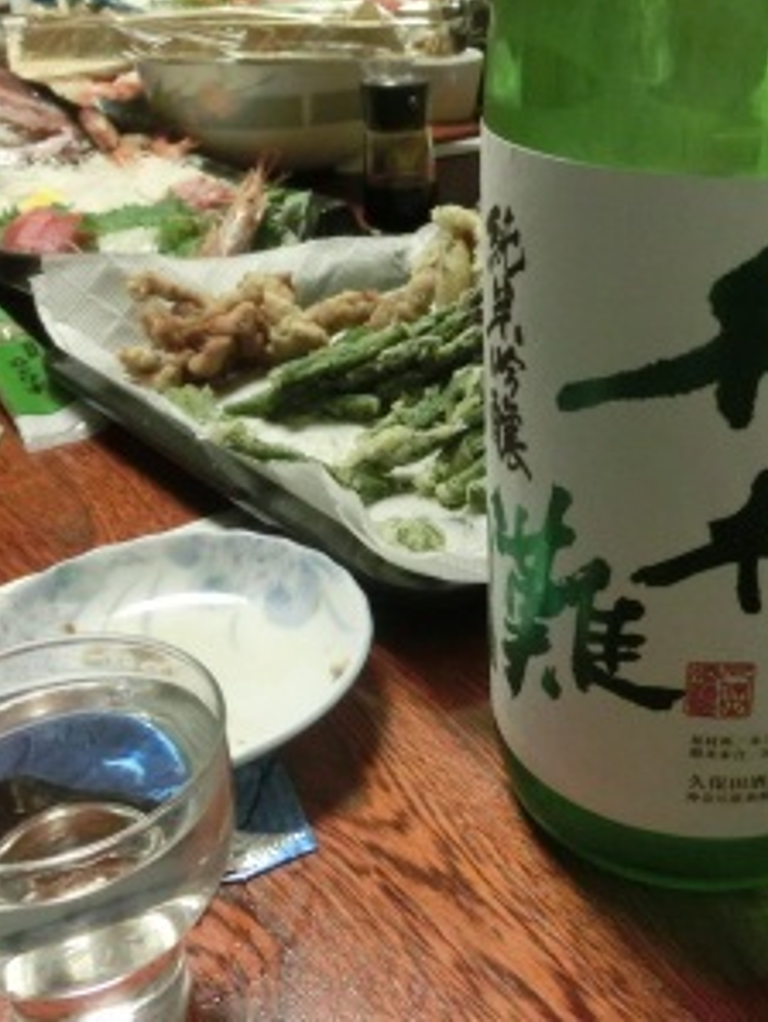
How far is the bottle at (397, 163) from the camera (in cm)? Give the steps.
Edge pixels: (397, 74), (398, 232)
True size ≈ 9.8 cm
Size in pixels = sqrt((398 - 397)^2 + (232 - 74)^2) = 158 px
Focal length ≈ 1190 px
Distance from the camera = focal length * true size / size in pixels = 1190 * 9.8 / 158 = 73.8 cm
